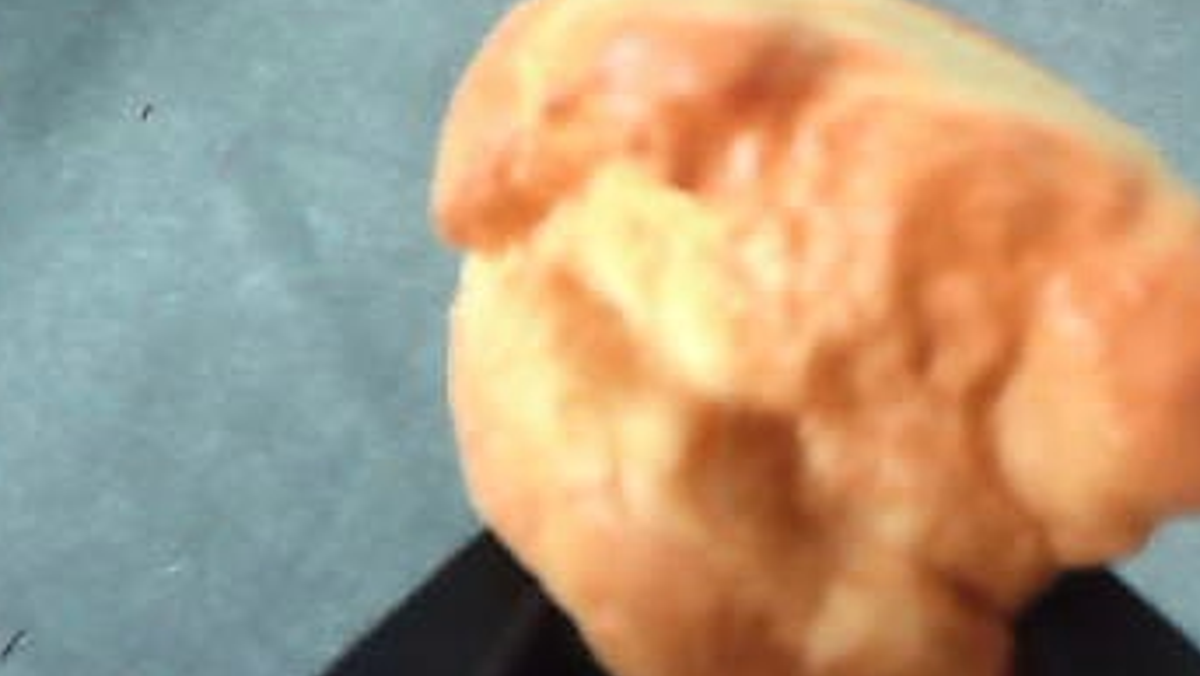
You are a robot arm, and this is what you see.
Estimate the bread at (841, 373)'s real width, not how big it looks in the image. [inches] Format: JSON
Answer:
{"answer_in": 1.8}
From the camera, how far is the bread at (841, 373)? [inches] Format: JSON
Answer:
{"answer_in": 3.4}
